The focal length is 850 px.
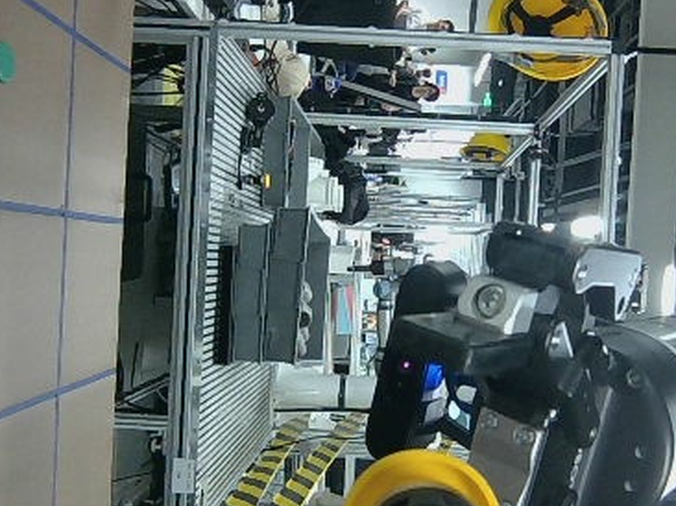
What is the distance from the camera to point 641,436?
27.1 centimetres

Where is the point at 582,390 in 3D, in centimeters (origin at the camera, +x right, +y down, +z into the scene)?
(7.4, 4.2, 25.4)

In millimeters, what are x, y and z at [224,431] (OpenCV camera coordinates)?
(-251, 396, 1897)

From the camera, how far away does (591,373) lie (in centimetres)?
26.7

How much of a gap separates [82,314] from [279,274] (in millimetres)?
748

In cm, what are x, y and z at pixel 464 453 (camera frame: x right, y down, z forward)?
(5.8, 9.2, 38.5)

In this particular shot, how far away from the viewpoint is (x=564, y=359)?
256mm

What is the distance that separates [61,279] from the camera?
114.5 centimetres

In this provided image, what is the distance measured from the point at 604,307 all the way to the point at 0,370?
85.7cm

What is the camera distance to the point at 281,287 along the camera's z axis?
1926 millimetres

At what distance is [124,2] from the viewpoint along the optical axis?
130.5 centimetres

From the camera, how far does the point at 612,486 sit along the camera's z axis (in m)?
0.275

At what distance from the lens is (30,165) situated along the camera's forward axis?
3.400 ft

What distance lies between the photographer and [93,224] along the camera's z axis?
48.97 inches
